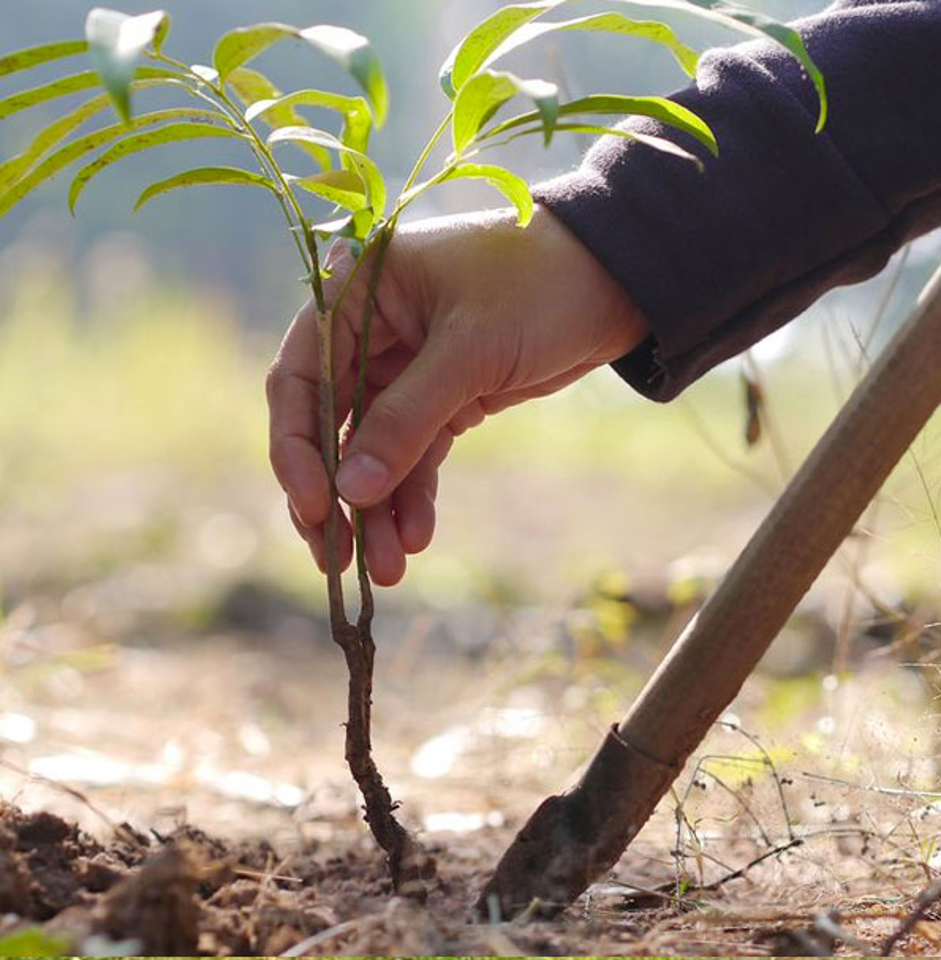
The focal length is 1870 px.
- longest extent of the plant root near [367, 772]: 11.9 centimetres
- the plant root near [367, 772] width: 1.1 centimetres
